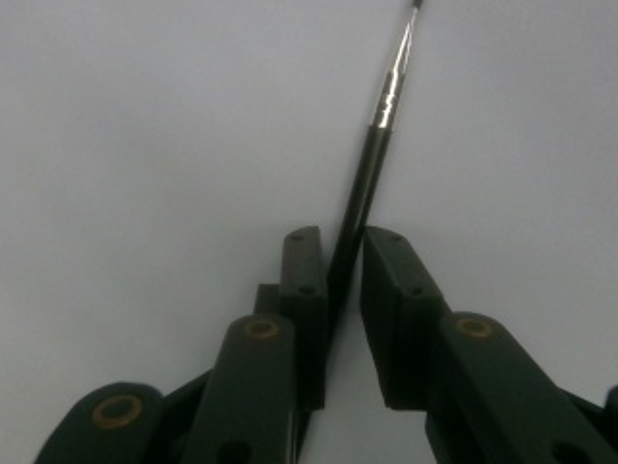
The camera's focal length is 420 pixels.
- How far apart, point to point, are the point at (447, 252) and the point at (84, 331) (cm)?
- roughly 10.3 centimetres
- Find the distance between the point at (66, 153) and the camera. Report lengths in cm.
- roughly 11.3 centimetres
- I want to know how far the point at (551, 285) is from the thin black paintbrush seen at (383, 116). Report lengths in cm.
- roughly 6.5 centimetres
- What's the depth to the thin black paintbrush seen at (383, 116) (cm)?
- roughly 11.2 centimetres
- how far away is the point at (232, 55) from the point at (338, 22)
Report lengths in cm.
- roughly 2.9 centimetres
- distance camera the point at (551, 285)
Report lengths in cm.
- roughly 11.5 centimetres
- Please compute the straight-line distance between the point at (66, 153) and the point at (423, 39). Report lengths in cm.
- roughly 10.1 centimetres
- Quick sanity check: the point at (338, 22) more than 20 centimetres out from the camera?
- nope
